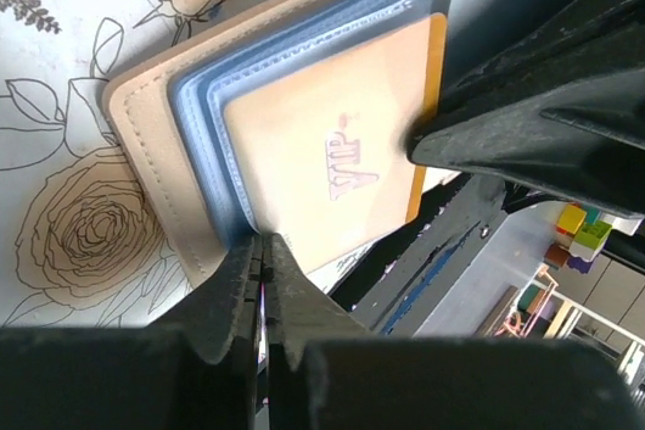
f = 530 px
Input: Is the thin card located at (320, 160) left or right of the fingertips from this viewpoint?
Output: right
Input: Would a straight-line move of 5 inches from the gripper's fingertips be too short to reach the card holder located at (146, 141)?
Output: no
